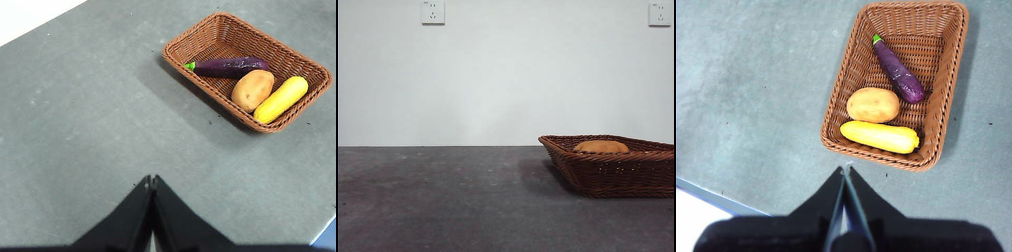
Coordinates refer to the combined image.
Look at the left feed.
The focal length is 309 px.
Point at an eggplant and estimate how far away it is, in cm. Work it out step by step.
Position in the image: (229, 66)
Edges: (226, 58), (227, 78)
Size in the image = sqrt((227 - 226)**2 + (78 - 58)**2) = 20 px
Actual size ~ 4.0 cm
Depth = focal length * actual size / size in the image = 309 * 4.0 / 20 = 61.8 cm
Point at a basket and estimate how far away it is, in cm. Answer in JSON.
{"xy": [201, 33], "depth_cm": 69.1}
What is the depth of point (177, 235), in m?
0.082
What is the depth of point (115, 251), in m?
0.064
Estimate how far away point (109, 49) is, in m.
0.754
